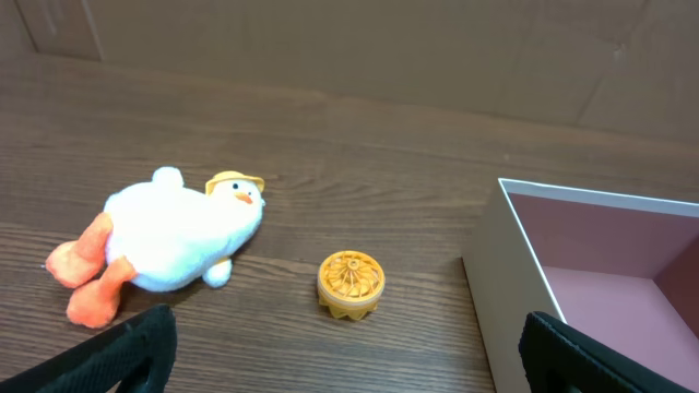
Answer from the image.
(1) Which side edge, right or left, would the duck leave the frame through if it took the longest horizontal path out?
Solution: Right.
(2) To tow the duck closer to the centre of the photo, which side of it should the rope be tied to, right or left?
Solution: Right.
